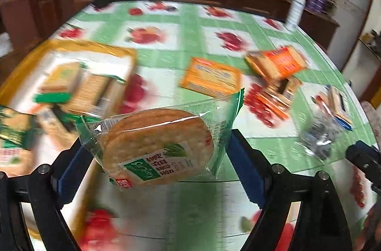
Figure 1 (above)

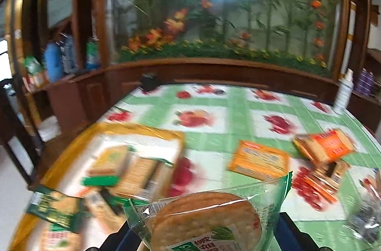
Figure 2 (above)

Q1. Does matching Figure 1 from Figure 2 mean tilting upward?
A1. no

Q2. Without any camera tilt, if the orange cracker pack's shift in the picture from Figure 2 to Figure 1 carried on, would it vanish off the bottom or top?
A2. top

